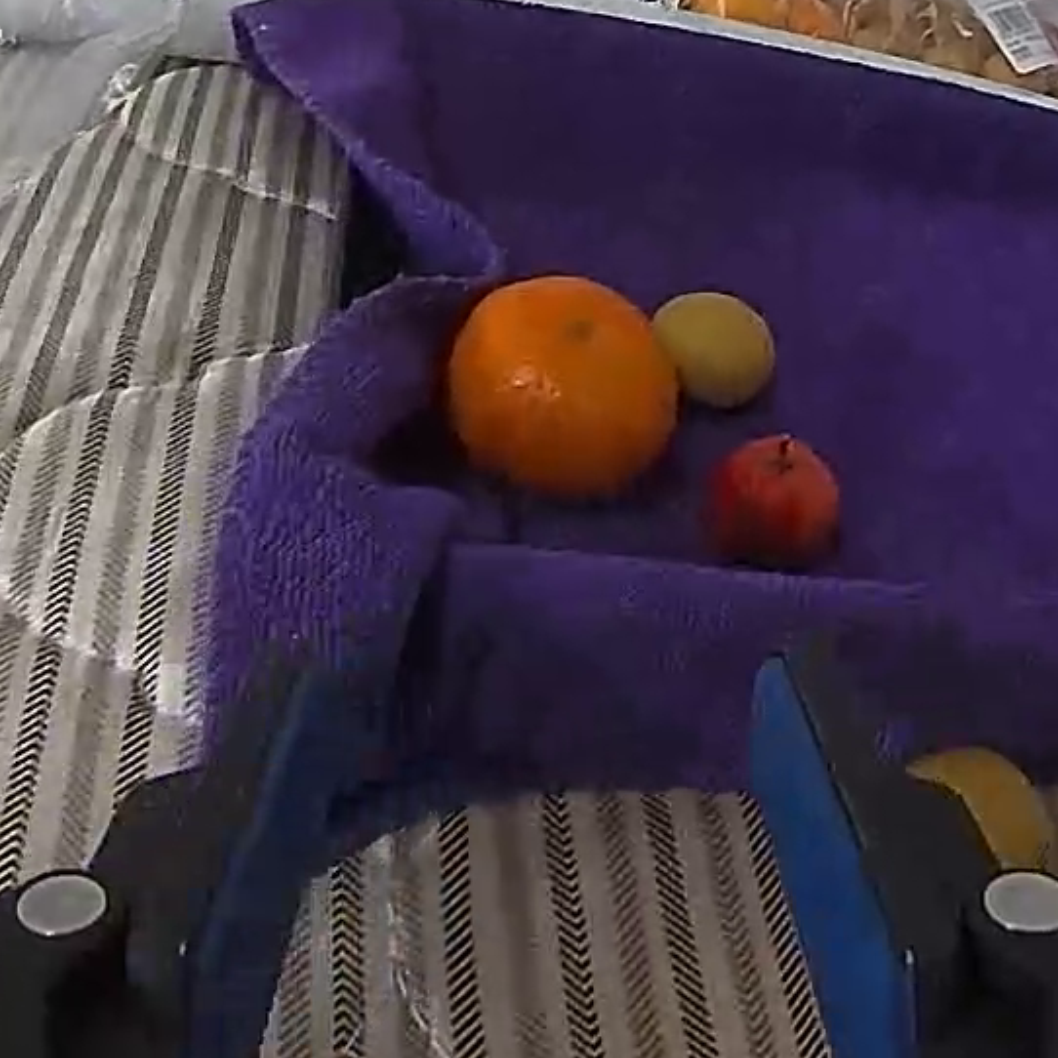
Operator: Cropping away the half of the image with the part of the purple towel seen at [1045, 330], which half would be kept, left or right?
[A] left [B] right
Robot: A
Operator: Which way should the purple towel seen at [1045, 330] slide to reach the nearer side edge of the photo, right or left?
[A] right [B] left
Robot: A
